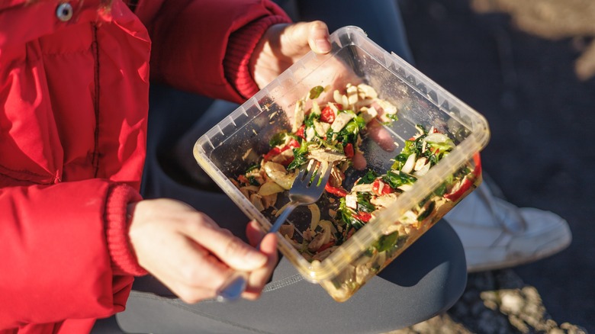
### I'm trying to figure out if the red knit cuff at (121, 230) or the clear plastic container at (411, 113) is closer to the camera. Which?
The red knit cuff.

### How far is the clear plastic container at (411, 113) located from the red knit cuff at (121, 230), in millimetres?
~266 millimetres.

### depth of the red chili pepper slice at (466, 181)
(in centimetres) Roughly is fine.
~67 centimetres.

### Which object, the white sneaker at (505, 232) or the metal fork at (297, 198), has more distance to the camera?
The white sneaker.

